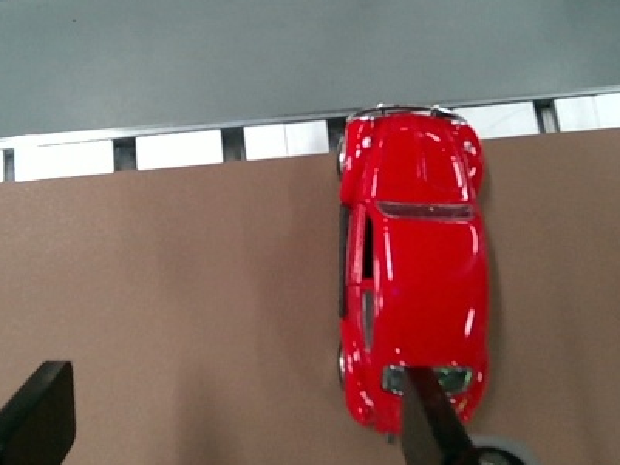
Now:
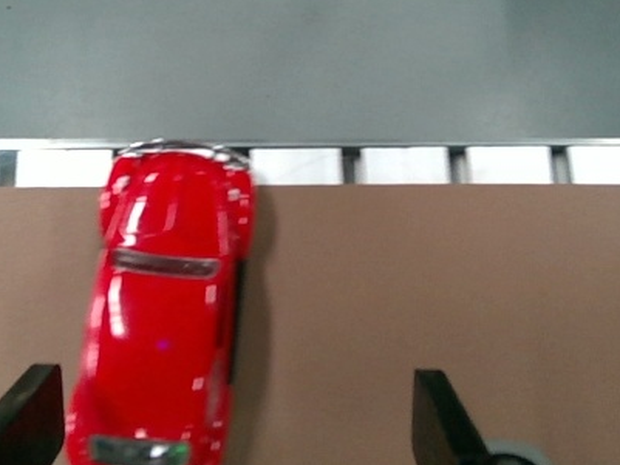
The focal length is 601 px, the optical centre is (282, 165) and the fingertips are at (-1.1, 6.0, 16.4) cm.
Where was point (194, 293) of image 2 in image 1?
[461, 234]
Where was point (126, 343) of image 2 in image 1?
[403, 284]
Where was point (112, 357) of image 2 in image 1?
[393, 298]
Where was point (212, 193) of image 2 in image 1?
[451, 146]
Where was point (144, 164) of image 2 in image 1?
[380, 125]
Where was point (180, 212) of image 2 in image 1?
[427, 164]
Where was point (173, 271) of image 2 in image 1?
[437, 216]
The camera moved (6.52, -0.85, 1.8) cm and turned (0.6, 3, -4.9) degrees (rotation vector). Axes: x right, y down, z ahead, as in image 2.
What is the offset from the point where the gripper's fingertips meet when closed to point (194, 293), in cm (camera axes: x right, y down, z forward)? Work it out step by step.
Match in image 1: (461, 234)
Lens distortion: small
Corrected for the turn = (461, 234) rotated by (-0.6, -3, 4.9) degrees = (421, 253)
Parallax in x = 421 - 194 = 227 px
Pixels from centre = 421 - 282 = 139 px
Depth = (focal length × move right - pixels from centre × move ahead) / parallax = (601 × 6.52 - 139 × 1.8) / 227 = (3918.52 - 250.2) / 227 = 3668.32 / 227 = 16.2 cm
Right of the camera = (x - centre x) × depth / focal length = (194 - 282) × 16.2 / 601 = -2.4 cm
Down from the camera = (y - centre y) × depth / focal length = (293 - 165) × 16.2 / 601 = 3.5 cm
From the fingertips = (right, down, depth) - fingertips = (-2.4, 3.5, 16.2) - (-1.1, 6.0, 16.4) = (-1.3, -2.5, -0.2) cm
Between the fingers? no
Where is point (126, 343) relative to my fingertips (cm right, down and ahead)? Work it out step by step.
Match in image 1: (403, 284)
Lens distortion: small
Corrected for the turn = (403, 284) rotated by (-0.6, -3, 4.9) degrees = (360, 298)
Parallax in x = 360 - 126 = 234 px
Pixels from centre = 360 - 282 = 78 px
Depth = (focal length × move right - pixels from centre × move ahead) / parallax = (601 × 6.52 - 78 × 1.8) / 234 = (3918.52 - 140.4) / 234 = 3778.12 / 234 = 16.1 cm
Right of the camera = (x - centre x) × depth / focal length = (126 - 282) × 16.1 / 601 = -4.2 cm
Down from the camera = (y - centre y) × depth / focal length = (343 - 165) × 16.1 / 601 = 4.8 cm
From the fingertips = (right, down, depth) - fingertips = (-4.2, 4.8, 16.1) - (-1.1, 6.0, 16.4) = (-3.1, -1.2, -0.3) cm
Between the fingers? maybe
